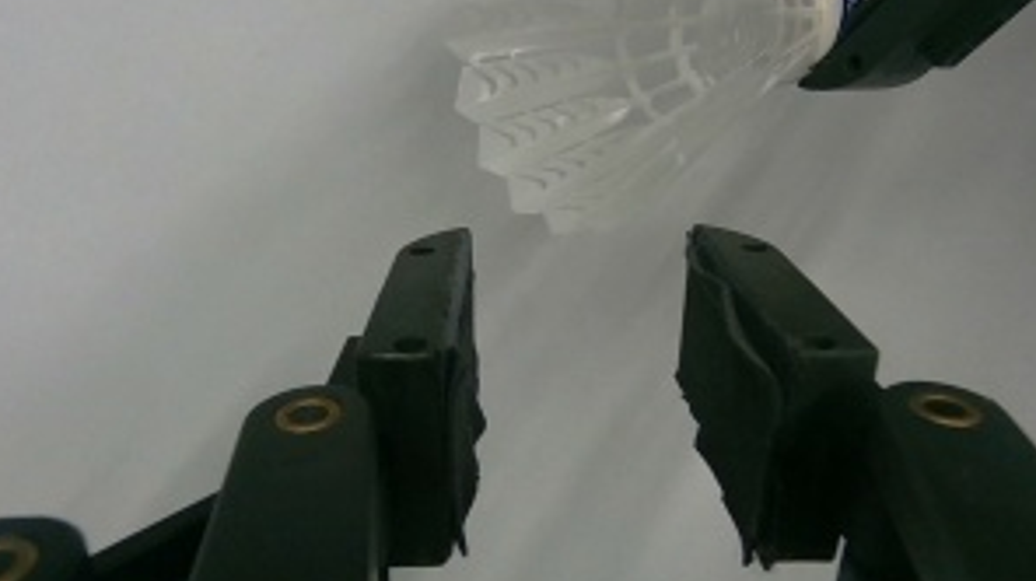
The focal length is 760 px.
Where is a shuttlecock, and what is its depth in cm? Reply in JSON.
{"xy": [645, 12], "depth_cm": 12.5}
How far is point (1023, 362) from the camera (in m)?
0.19
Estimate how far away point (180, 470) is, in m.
0.16
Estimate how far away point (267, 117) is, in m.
0.19
